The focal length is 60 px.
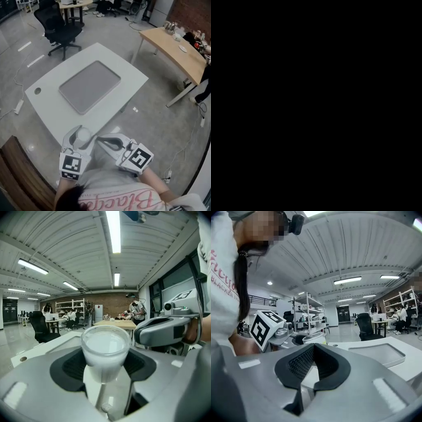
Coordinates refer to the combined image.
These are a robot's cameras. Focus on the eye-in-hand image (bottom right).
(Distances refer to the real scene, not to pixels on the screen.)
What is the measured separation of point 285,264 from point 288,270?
23.2 cm

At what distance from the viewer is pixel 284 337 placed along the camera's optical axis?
131 millimetres

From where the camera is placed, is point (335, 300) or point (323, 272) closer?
point (323, 272)

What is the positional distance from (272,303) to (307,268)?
6.524m

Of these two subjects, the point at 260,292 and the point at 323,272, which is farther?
the point at 260,292

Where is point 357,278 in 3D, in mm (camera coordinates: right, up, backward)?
(1507, 1393, -1788)

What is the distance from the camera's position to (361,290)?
3.620 m

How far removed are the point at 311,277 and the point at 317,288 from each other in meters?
1.012

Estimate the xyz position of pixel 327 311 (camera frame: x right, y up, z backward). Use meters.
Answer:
(0.954, 0.468, -5.160)

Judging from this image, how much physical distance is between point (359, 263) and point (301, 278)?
7.158 ft

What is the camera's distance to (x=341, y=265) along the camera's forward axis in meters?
1.619

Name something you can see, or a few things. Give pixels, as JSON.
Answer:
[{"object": "tray", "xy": [382, 353]}]

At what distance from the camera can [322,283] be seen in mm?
2719

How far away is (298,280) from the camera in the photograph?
218.1 centimetres

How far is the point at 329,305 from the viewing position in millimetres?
5123

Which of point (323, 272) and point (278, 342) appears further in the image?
point (323, 272)

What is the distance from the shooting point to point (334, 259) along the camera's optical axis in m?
1.418

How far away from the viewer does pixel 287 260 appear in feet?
4.146
